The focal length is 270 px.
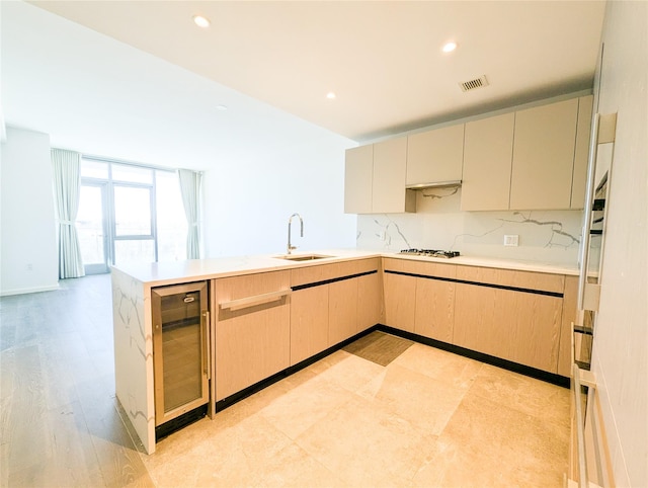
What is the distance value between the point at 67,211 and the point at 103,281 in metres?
1.76

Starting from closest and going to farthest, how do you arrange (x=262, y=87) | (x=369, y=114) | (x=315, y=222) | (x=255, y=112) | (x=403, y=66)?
(x=403, y=66)
(x=262, y=87)
(x=369, y=114)
(x=255, y=112)
(x=315, y=222)

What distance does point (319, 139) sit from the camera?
4.68 metres

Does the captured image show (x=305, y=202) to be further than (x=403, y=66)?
Yes

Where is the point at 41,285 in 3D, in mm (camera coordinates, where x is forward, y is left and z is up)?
(4895, 5136, -744)

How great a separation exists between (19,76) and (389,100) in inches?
153

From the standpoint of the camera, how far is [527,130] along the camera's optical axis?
2.41m

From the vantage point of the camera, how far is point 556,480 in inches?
53.4

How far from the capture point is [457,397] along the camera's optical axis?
2014mm

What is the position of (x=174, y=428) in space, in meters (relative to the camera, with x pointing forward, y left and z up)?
(1.65, 0.91, -1.13)

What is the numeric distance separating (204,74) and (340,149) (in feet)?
8.08

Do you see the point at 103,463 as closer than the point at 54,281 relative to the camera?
Yes

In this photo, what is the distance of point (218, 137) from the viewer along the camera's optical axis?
481 centimetres

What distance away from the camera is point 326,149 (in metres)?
4.59

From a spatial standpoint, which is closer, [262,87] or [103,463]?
[103,463]

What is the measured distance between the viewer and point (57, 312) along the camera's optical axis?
3.75m

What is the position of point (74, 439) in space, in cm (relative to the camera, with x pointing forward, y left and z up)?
(158, 146, -115)

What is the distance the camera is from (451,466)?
143 centimetres

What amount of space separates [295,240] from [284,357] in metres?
3.07

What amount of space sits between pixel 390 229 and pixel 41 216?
20.2 feet

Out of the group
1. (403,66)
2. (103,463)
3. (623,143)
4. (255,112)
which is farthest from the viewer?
(255,112)

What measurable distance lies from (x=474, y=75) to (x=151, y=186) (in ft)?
25.4

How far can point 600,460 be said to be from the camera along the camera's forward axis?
1.89 feet
